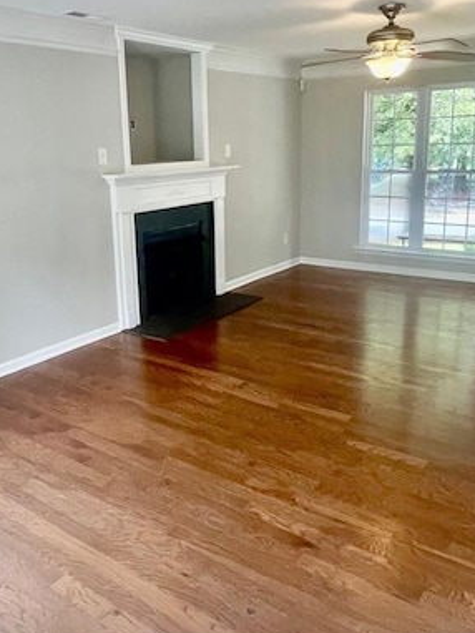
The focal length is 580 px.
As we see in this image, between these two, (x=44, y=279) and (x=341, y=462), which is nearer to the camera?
(x=341, y=462)

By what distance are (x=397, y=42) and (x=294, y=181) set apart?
10.2 feet

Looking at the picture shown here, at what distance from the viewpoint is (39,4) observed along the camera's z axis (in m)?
3.34

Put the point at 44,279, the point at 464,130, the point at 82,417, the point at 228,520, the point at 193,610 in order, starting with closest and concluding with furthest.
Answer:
the point at 193,610 < the point at 228,520 < the point at 82,417 < the point at 44,279 < the point at 464,130

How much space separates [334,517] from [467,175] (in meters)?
4.58

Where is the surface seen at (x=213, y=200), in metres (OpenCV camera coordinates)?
(-0.24, -1.13, 5.44)

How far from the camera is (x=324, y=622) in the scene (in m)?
1.97

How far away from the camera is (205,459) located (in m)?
2.89

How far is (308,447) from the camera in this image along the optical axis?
9.81 feet

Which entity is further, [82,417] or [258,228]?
[258,228]

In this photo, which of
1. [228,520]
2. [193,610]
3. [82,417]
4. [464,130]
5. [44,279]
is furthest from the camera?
[464,130]

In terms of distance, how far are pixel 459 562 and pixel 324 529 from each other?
49 cm

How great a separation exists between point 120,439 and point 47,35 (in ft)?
8.75

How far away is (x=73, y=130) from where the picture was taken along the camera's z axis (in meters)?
4.02

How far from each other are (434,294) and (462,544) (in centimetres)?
369

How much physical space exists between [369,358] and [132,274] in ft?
6.46

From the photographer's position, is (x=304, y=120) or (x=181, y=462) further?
(x=304, y=120)

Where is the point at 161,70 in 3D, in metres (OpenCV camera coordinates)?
(-0.73, -2.38, 5.39)

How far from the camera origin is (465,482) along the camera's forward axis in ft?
8.90

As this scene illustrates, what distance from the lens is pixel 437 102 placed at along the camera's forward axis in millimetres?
5936

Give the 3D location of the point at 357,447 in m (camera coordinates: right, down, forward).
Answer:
(0.59, 0.64, 2.99)

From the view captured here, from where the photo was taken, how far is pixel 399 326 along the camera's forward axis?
4813 millimetres

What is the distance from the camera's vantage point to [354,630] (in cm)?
195
